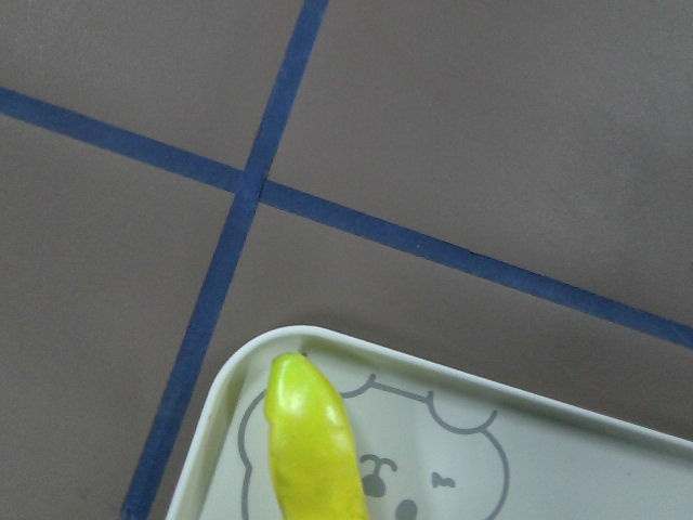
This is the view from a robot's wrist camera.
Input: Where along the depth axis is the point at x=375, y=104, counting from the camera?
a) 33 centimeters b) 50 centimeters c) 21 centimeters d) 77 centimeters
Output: c)
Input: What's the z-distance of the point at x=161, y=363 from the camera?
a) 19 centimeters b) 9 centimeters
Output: a)
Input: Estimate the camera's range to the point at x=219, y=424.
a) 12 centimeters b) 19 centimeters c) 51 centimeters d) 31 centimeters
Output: b)
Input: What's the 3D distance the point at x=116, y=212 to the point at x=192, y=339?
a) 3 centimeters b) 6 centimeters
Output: b)
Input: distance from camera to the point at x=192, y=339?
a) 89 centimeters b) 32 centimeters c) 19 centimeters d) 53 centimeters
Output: c)
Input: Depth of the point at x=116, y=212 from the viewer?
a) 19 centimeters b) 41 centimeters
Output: a)
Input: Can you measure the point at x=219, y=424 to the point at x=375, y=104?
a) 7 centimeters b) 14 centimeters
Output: b)
